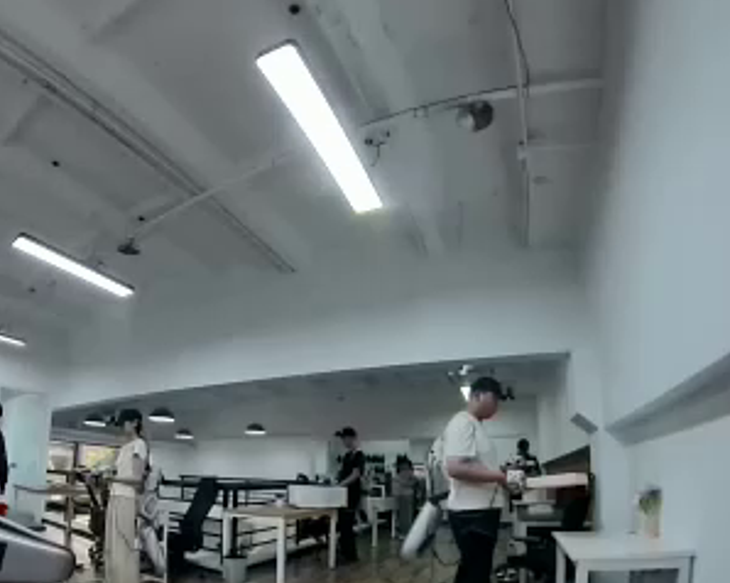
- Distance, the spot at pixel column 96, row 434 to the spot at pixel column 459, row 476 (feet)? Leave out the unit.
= 20.2
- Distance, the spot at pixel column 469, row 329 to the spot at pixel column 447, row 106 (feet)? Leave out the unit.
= 6.2
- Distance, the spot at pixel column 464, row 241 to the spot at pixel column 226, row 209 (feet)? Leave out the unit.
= 7.5
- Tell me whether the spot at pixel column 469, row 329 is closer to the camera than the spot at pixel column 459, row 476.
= Nope.
